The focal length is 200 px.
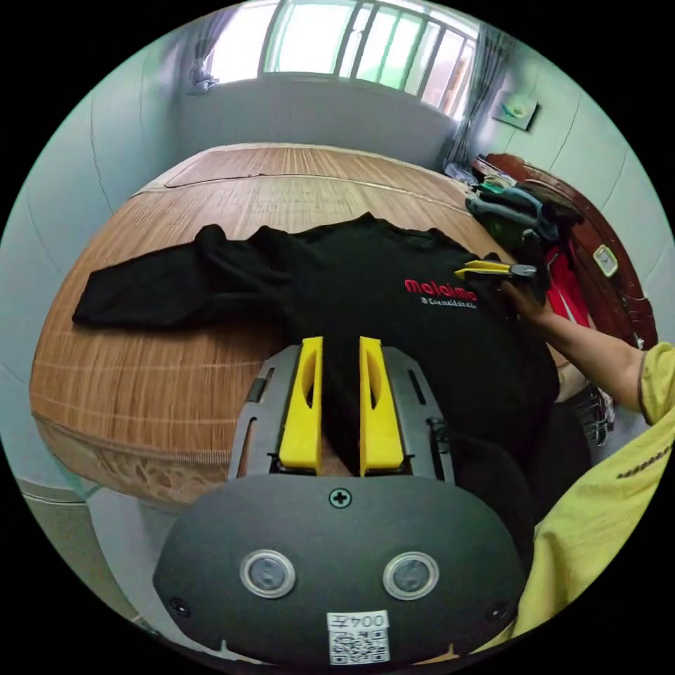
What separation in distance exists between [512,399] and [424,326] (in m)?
0.267

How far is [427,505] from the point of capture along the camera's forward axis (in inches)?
1.68

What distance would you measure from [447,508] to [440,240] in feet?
2.438

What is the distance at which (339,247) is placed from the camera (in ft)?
1.428

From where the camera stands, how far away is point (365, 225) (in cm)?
50.5

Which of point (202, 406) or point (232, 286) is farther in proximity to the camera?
point (232, 286)

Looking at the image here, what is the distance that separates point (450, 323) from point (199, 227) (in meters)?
0.694

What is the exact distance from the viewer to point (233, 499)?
0.139 ft

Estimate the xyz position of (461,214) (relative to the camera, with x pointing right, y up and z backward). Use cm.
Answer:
(69.6, 74.7, -86.5)

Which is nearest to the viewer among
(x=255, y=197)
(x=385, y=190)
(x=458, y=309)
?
(x=458, y=309)

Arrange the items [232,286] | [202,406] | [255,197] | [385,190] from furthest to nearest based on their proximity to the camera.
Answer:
[385,190], [255,197], [232,286], [202,406]

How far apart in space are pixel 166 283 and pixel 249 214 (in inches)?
12.91

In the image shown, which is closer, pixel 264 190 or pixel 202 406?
pixel 202 406

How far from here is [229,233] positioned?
42.0cm

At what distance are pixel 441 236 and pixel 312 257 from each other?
489mm

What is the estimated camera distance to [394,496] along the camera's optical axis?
4.6cm

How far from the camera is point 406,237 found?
531 millimetres

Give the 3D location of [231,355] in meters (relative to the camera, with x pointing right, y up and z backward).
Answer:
(-0.159, -0.016, -0.267)

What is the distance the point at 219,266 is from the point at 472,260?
74.4cm

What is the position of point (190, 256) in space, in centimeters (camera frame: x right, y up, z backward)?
(-32.3, 18.9, -33.2)

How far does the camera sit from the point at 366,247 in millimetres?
458

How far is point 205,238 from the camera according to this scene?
0.332 meters

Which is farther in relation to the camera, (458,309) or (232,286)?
(458,309)
